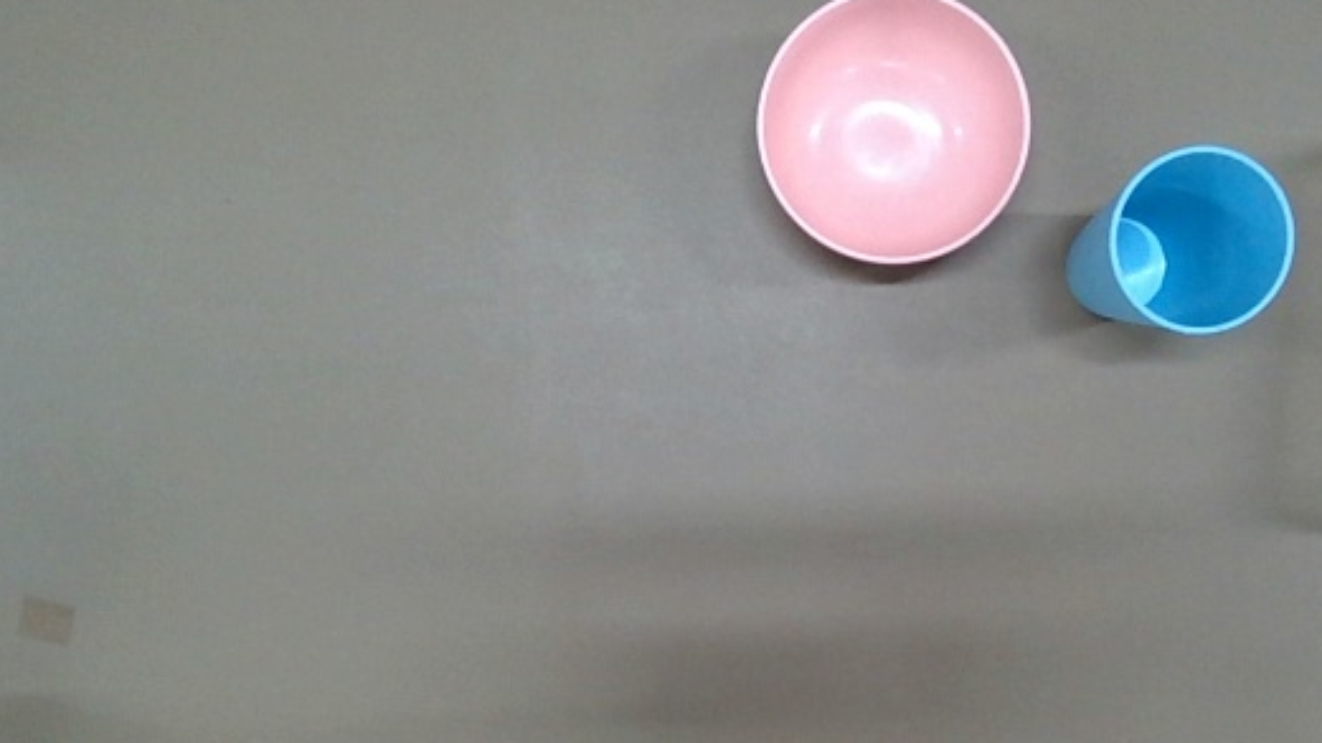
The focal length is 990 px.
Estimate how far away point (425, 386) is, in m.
0.55
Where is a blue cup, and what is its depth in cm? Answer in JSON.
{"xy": [1188, 252], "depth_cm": 51.4}
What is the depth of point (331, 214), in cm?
54.1
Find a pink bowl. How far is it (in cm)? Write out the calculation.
Pixel: (894, 95)
Edge pixels: (798, 29), (991, 222)
Span in pixels = sqrt((991 - 798)^2 + (222 - 29)^2) = 273 px
Actual span ≈ 13.7 cm
Depth = focal length * actual span / span in pixels = 990 * 13.7 / 273 = 49.7 cm
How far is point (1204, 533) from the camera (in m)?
0.55
